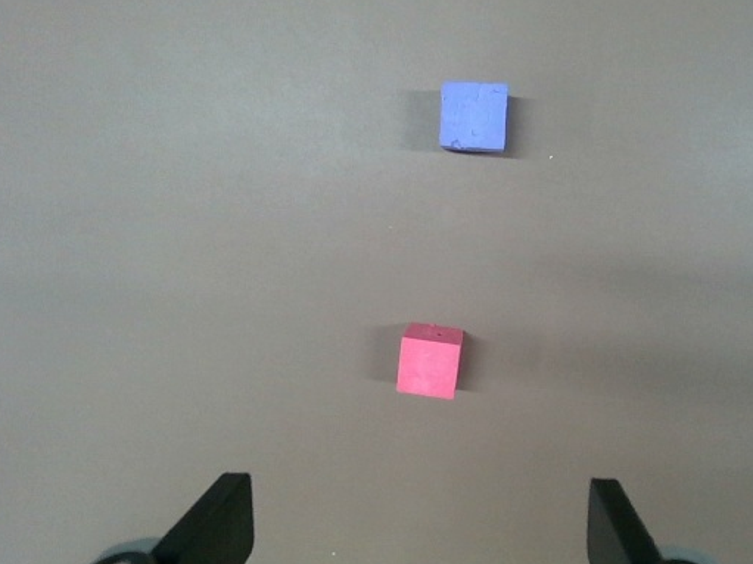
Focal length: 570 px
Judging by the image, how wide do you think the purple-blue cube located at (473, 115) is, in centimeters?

about 6.2 cm

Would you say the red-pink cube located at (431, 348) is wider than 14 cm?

no

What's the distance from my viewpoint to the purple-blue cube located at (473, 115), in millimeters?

about 530 mm

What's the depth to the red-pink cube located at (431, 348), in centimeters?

about 57.8 cm

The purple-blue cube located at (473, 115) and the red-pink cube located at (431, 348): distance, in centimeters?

about 23.0 cm

